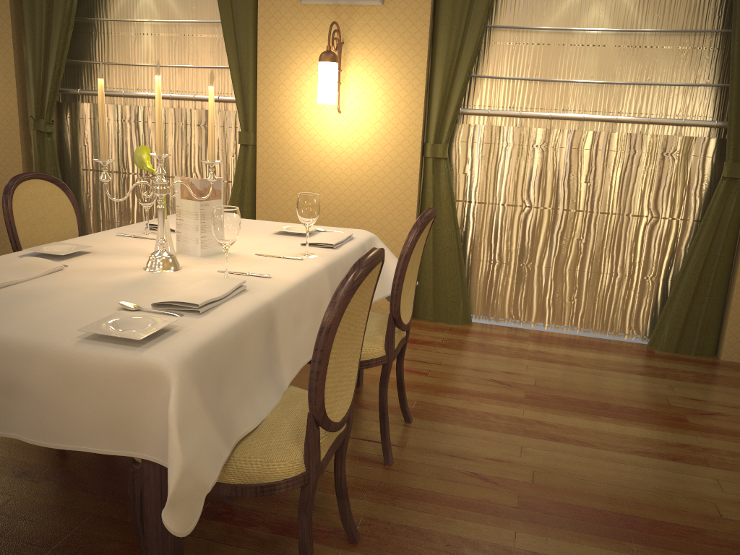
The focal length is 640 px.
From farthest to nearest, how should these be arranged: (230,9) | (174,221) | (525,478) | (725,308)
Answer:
(230,9) → (725,308) → (174,221) → (525,478)

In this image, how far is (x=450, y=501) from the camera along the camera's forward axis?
2.20 meters

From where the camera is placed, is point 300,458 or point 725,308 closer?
point 300,458

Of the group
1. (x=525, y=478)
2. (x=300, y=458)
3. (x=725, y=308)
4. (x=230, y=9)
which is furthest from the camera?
(x=230, y=9)

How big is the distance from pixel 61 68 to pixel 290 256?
314 centimetres

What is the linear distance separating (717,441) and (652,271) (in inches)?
54.5

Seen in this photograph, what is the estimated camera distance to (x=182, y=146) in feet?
14.8

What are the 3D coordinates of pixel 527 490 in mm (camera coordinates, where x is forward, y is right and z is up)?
(2294, 563, -762)

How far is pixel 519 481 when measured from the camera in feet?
7.70

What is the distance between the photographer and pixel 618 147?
379 cm

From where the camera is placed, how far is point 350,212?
4.11 m

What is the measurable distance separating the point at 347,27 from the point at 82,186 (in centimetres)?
236

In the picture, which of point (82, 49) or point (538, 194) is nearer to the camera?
point (538, 194)

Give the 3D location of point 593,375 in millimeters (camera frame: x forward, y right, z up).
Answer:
(3397, 1186, -519)

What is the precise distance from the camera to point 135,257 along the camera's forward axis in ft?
7.23

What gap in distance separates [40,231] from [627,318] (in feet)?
10.8

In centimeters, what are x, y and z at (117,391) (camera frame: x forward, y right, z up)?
(137, -54, -24)

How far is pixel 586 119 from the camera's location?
3785 millimetres

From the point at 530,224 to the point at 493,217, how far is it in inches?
9.0

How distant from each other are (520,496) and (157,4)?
12.8ft

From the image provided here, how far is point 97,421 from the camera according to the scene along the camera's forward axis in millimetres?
1405

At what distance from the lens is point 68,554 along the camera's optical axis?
184 centimetres

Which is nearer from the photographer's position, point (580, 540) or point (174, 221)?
point (580, 540)
